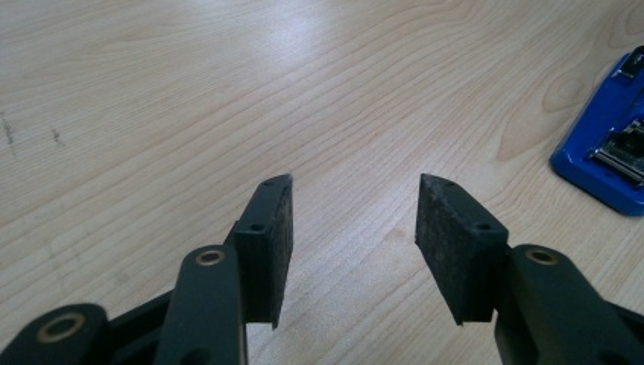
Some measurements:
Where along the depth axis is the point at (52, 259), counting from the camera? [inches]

roughly 5.8in

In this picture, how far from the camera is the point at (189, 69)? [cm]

roughly 21.7cm

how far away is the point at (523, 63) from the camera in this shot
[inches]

roughly 9.0in

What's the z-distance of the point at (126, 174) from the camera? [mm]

roughly 172mm

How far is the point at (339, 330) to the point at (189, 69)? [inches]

roughly 7.3in

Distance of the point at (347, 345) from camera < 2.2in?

no

